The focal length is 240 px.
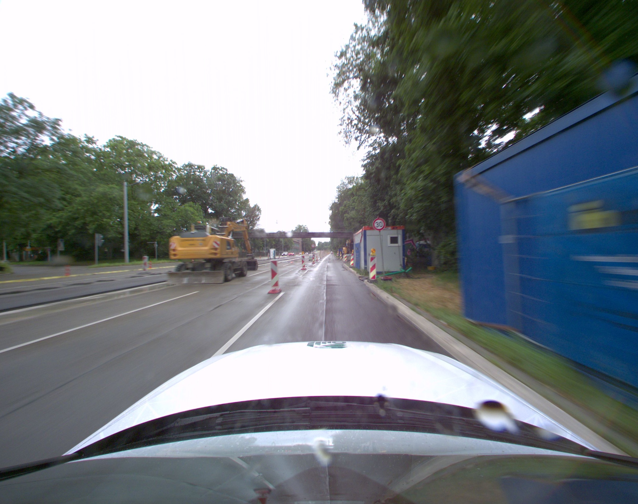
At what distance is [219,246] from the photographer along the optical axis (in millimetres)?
12008

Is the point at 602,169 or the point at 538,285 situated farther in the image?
the point at 538,285

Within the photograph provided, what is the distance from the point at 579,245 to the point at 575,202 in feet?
1.41

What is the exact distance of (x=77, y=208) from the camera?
115 ft

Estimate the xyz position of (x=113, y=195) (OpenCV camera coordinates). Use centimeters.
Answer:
(-3050, -796, 3463)

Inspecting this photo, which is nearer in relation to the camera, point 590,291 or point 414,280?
point 590,291

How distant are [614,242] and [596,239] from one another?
0.14 metres

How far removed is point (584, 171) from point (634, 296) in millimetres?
1195

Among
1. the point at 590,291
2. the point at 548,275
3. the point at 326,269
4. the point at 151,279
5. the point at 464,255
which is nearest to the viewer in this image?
the point at 590,291

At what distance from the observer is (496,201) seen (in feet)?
11.6

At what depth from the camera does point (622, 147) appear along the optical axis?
80.0 inches

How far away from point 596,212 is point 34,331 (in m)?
8.85

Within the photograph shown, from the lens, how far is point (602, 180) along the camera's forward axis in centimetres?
215

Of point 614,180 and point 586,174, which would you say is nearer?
point 614,180

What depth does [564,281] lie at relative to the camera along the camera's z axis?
99.7 inches

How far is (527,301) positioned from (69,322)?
8641 mm

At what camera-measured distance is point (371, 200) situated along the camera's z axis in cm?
2289

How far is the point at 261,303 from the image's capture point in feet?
23.2

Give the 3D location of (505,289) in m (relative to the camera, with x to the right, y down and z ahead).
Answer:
(2.63, 0.56, 3.45)

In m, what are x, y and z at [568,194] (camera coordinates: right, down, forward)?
(2.51, -0.57, 2.44)

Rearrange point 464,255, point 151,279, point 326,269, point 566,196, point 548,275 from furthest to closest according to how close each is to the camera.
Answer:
point 326,269
point 151,279
point 464,255
point 548,275
point 566,196

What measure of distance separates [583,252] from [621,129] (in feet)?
3.54

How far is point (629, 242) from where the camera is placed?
1974 mm
